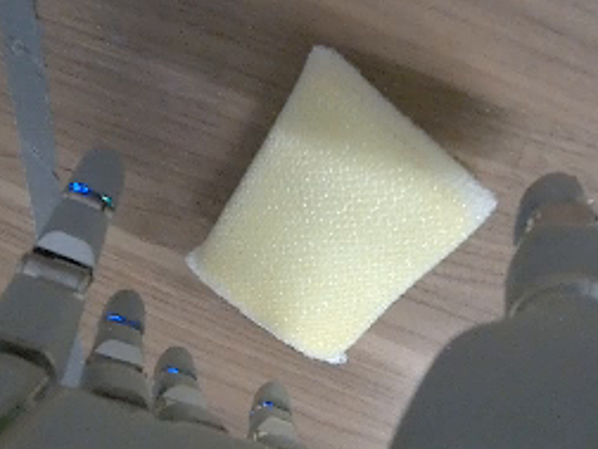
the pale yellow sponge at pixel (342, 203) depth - 18.0 cm
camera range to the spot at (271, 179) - 18.7 cm
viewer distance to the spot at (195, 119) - 20.9 cm
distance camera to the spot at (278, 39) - 18.4 cm
